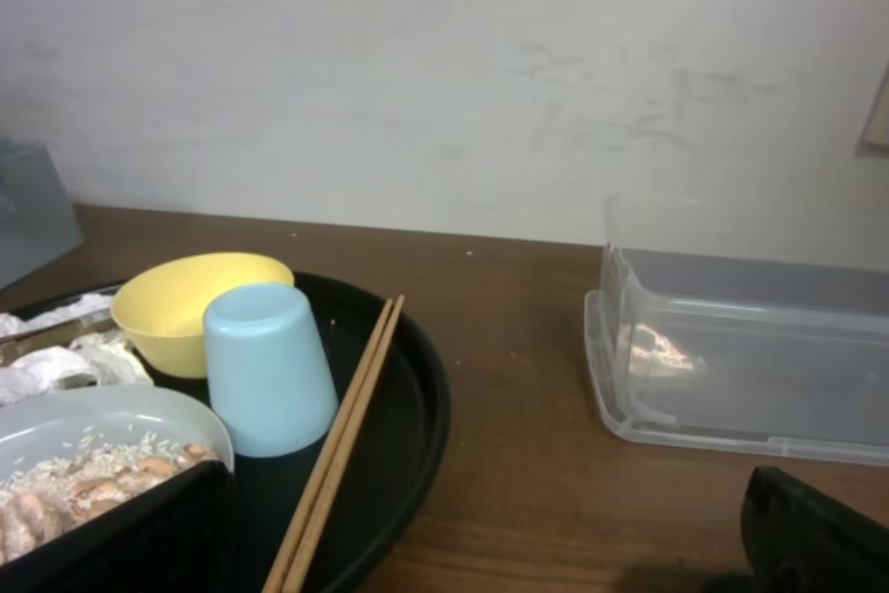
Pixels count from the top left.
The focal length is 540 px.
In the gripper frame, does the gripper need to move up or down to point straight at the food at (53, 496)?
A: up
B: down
B: down
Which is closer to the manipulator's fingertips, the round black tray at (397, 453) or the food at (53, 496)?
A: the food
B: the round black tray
B: the round black tray
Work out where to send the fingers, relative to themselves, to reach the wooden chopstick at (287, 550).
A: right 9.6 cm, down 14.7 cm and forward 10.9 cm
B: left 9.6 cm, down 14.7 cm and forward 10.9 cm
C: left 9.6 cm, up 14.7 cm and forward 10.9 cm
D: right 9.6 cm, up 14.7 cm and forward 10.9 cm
B: left 9.6 cm, down 14.7 cm and forward 10.9 cm
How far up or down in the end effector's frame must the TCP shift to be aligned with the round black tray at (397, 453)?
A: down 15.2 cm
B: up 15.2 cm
A: down 15.2 cm
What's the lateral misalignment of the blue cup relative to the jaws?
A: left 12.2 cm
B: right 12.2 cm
A: left 12.2 cm
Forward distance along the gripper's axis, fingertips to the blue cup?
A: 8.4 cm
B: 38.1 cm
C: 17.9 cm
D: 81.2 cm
C: 17.9 cm
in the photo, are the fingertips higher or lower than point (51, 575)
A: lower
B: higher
B: higher
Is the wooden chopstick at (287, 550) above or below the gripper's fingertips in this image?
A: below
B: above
A: below
